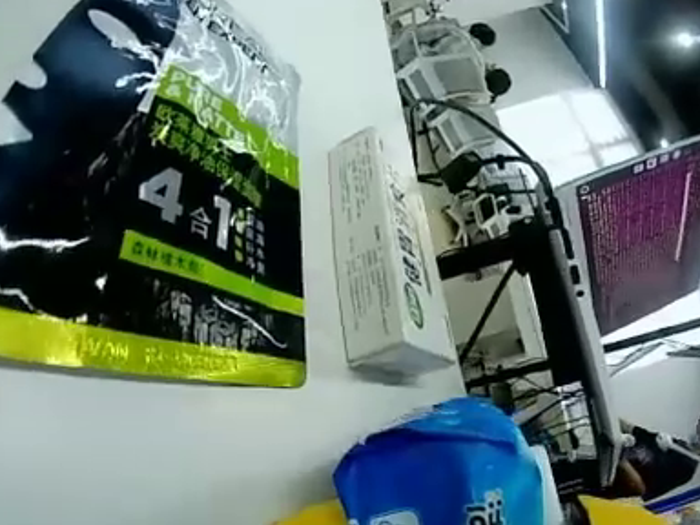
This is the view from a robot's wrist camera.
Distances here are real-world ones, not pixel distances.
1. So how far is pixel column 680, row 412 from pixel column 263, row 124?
453.7 centimetres
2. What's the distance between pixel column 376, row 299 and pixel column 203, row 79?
11.1 centimetres
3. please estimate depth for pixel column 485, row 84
243.8 centimetres
